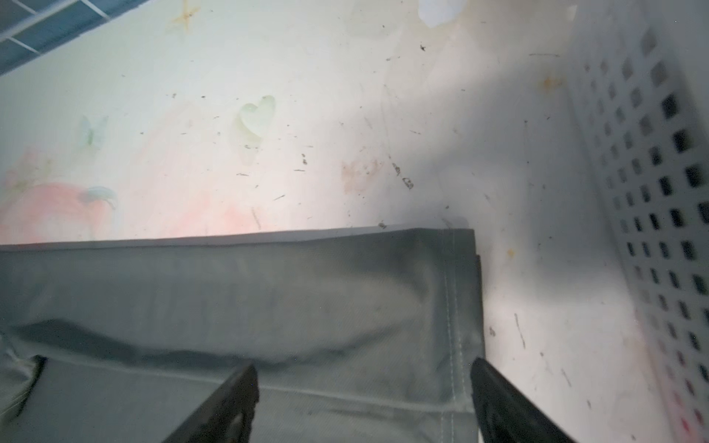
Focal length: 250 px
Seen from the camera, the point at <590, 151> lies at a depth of 6 inches.
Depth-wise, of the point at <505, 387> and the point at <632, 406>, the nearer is the point at <505, 387>.
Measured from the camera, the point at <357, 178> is 7 inches away.
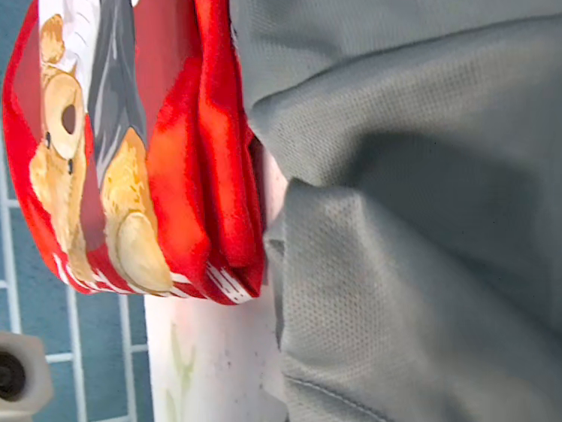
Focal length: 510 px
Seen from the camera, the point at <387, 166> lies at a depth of 5 inches.
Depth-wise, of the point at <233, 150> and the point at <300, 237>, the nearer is the point at <300, 237>.
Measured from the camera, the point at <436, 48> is 5 inches away.
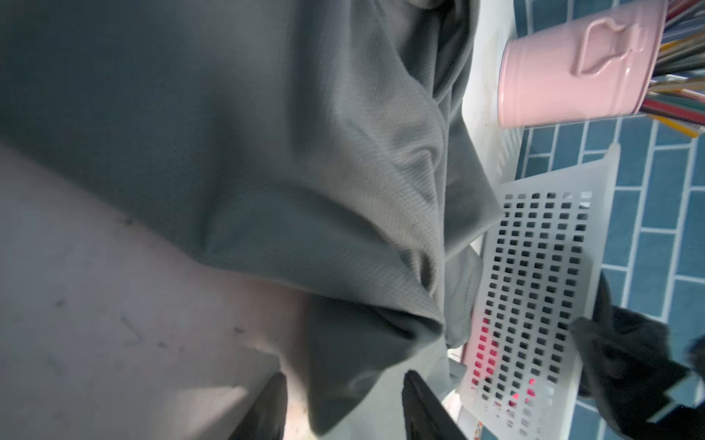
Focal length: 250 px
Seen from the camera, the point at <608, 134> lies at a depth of 18 inches.
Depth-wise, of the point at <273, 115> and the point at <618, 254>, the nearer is the point at <273, 115>.
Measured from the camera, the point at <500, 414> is 11 inches away.
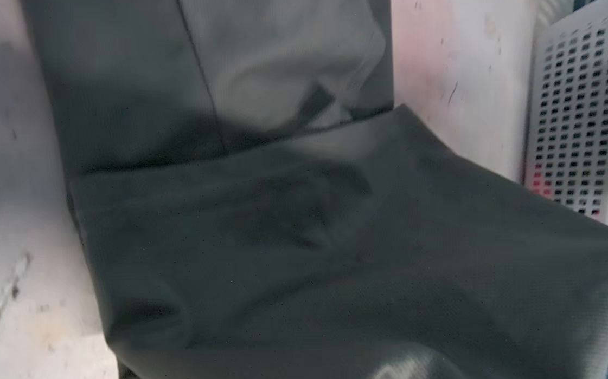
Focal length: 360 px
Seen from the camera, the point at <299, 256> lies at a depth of 7 inches.
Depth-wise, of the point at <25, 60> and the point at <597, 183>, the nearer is the point at <25, 60>.
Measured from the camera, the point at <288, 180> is 8 inches away.
